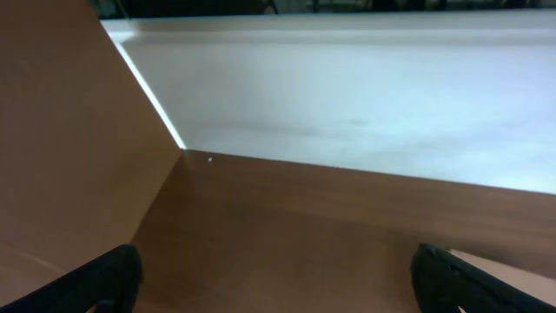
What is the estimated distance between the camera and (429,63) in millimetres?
483

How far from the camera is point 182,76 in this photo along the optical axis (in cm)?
66.9

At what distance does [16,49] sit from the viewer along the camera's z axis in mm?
462

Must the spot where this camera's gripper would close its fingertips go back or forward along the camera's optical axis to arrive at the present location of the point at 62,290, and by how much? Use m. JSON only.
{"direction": "back", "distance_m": 0.031}

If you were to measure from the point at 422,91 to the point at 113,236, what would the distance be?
2.465 feet

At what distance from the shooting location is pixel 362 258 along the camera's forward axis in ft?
2.000

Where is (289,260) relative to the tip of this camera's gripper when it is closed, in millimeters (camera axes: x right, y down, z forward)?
(27, 196, 536)

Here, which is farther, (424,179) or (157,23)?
(424,179)

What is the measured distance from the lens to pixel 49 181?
52.0cm

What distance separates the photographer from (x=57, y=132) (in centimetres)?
53.1

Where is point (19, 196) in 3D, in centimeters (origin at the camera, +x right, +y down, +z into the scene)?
(-43.9, 6.5, 47.4)

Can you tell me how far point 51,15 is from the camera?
511 mm

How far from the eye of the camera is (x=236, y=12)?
1.887 ft

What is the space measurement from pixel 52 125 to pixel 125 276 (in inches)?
22.89

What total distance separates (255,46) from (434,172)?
515mm

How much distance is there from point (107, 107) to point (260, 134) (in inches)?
14.32

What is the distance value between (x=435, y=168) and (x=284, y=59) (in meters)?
0.443

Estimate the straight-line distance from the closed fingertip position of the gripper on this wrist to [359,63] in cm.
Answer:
49.6

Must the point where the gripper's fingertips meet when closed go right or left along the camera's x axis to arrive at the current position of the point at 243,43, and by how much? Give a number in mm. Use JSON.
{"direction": "left", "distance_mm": 67}

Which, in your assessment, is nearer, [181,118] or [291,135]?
[291,135]

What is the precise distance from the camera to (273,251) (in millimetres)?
648

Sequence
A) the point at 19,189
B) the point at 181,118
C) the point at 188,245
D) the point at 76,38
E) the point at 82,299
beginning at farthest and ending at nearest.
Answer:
1. the point at 181,118
2. the point at 188,245
3. the point at 76,38
4. the point at 19,189
5. the point at 82,299

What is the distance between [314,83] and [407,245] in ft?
1.326

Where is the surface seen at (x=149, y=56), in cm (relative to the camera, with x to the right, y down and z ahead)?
(-29.5, -23.4, 64.6)

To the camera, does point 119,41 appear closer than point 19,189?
No

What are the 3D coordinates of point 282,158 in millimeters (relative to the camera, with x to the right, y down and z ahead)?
(13, 3, 809)

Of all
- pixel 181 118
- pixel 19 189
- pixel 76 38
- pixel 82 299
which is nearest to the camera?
pixel 82 299
